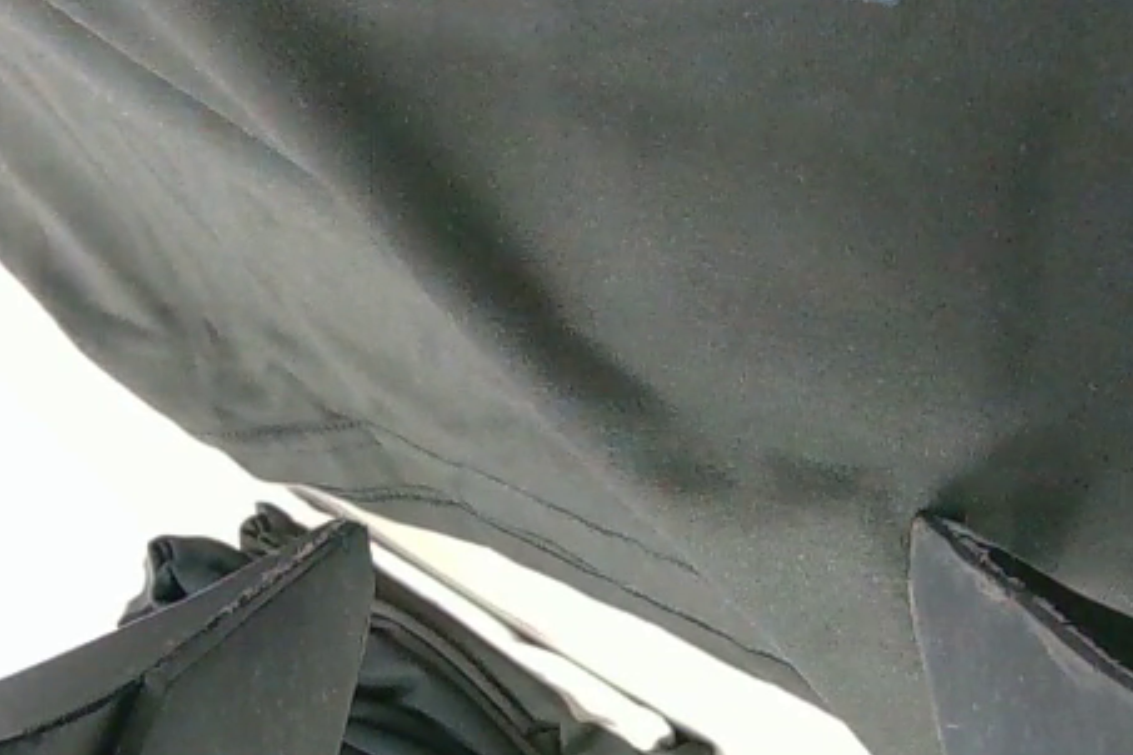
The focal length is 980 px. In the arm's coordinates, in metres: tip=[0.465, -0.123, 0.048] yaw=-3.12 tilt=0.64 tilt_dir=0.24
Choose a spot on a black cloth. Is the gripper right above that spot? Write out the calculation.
Black cloth: at (644, 273)
Going straight down, the gripper lands at: (701, 458)
Gap right in the image ≈ -0.013 m
Gap up in the image ≈ 0.032 m
Image right, in the arm's axes = (cos(yaw), sin(yaw)) = (cos(-3.12), sin(-3.12)) = (-1.000, -0.022)
Image up, in the arm's axes = (-sin(yaw), cos(yaw)) = (0.022, -1.000)
Move = gap right × image right + gap up × image up = -0.013 × (-1.000, -0.022) + 0.032 × (0.022, -1.000) = (0.014, -0.032) m
New position = tip + move = (0.465, -0.123) + (0.014, -0.032) = (0.479, -0.155) m
Distance to move = √(0.014² + (-0.032)²) = 0.035 m
Lined up (within 0.02 m)? 0.035 ≥ 0.02, so no
